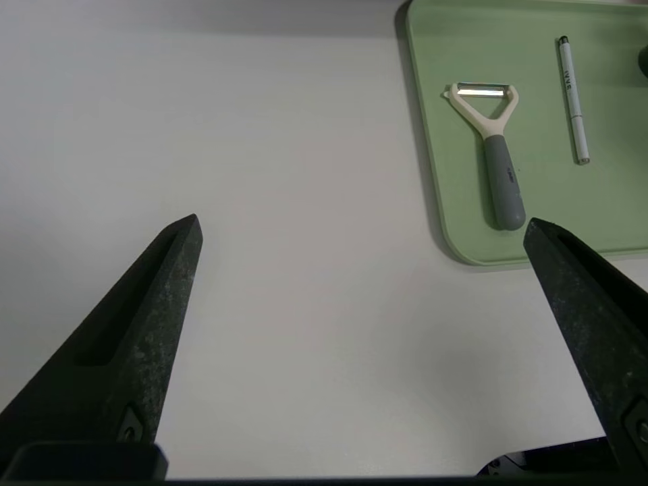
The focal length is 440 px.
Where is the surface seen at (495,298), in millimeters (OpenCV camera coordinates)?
(141, 45, 353)

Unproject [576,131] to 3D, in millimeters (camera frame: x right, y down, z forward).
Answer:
(237, -104, 403)

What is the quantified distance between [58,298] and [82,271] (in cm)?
2.3

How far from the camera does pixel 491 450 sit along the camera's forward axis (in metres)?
0.32

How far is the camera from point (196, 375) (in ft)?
0.99

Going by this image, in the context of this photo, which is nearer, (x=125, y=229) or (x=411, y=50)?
(x=125, y=229)

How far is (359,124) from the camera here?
375 millimetres

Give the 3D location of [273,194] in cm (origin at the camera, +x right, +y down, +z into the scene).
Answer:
(-4.0, -3.8, 34.5)

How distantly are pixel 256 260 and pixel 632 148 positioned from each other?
37.6 centimetres

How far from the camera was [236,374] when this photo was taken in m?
0.30

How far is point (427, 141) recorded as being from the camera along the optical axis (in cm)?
37.6

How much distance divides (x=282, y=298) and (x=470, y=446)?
0.582ft

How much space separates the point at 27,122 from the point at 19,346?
0.17m

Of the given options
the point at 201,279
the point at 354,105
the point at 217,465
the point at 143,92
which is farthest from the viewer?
the point at 354,105

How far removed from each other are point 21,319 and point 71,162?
118 millimetres

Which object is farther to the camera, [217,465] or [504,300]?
[504,300]

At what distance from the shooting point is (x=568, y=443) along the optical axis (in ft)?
1.08

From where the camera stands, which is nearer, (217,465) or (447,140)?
(217,465)

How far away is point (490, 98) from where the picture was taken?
0.40 m

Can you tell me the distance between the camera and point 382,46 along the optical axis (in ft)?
1.32

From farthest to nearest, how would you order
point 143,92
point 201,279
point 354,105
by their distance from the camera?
point 354,105 → point 143,92 → point 201,279

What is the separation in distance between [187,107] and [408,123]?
0.614ft

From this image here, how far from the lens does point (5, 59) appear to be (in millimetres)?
340
